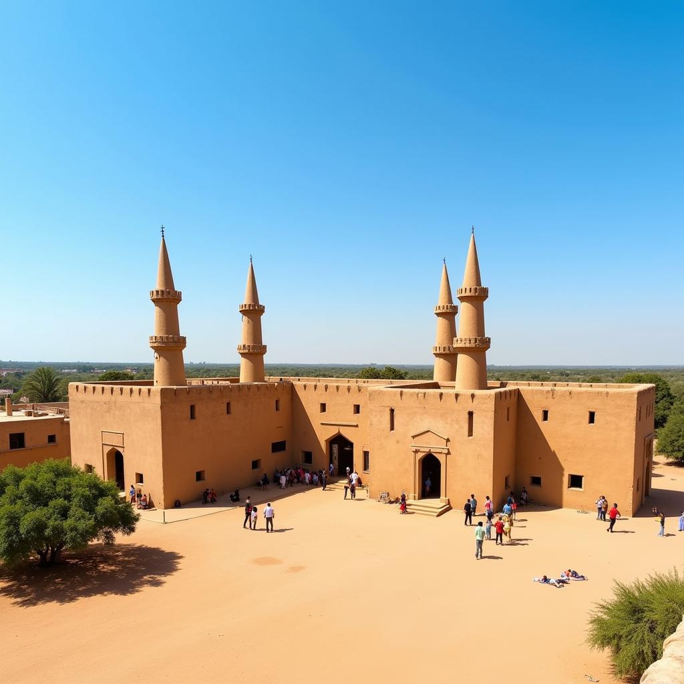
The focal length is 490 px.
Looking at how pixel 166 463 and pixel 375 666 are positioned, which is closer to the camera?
pixel 375 666

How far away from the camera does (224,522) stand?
20.8 meters

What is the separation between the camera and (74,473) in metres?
17.1

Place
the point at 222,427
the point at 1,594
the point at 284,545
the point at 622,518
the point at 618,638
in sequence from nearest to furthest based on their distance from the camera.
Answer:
the point at 618,638 < the point at 1,594 < the point at 284,545 < the point at 622,518 < the point at 222,427

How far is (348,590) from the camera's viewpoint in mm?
14211

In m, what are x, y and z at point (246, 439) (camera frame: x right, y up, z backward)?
(-5.17, -5.28, -26.59)

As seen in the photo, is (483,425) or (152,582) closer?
(152,582)

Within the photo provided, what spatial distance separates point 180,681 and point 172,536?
9367 millimetres

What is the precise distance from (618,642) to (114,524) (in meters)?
14.3

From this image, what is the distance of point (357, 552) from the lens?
674 inches

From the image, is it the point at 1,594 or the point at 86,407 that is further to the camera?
the point at 86,407

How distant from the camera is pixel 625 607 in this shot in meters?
10.3

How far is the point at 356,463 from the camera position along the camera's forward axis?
2797cm

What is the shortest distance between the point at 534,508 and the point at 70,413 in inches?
951

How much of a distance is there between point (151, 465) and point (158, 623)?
36.3ft

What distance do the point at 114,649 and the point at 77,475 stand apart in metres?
7.04

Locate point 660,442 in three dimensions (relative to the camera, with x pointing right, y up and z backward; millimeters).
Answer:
(23552, -7439, -36469)

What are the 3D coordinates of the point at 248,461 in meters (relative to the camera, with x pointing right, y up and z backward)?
(-5.08, -6.46, -26.69)

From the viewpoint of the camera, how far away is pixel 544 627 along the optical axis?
12164 mm

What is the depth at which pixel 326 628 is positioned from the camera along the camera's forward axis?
480 inches

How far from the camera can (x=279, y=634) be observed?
11.9 m

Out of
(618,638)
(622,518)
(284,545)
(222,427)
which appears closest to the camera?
(618,638)

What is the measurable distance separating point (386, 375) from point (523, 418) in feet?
102
